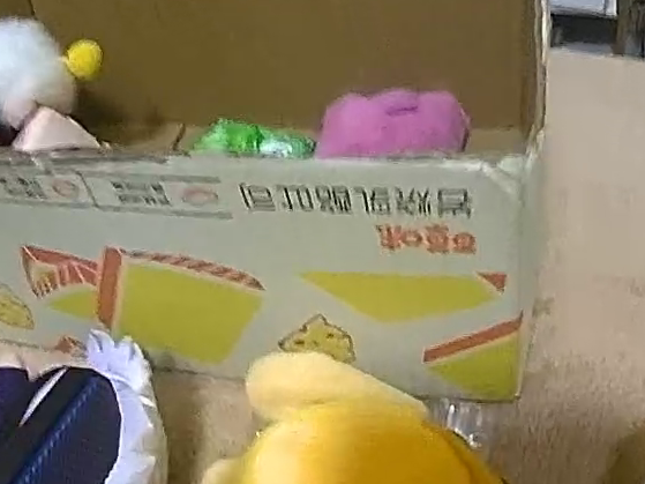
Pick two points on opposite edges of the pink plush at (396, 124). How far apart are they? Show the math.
Real span ~ 6.3 cm
Endpoints: (321, 124), (470, 124)
Span in the image = 470 - 321 = 149 px
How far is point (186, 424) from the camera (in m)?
0.229
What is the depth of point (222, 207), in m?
0.175
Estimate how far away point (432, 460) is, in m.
0.171
